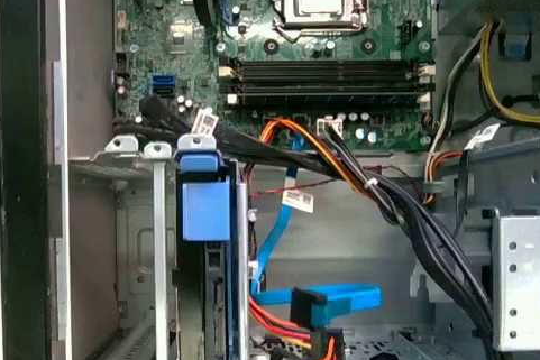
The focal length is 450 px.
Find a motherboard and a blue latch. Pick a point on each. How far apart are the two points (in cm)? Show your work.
Motherboard: pixel (310, 34), depth ≈ 33.8 cm
Blue latch: pixel (348, 300), depth ≈ 18.0 cm
Difference across the image ≈ 17.3 cm
Depth difference = 33.8 − 18.0 = 15.8 cm
Straight-line distance = √(difference across the image² + depth difference²) = √(17.3² + 15.8²) = 23.4 cm
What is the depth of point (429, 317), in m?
0.360
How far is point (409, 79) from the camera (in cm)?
33.4
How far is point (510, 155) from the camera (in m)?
0.242
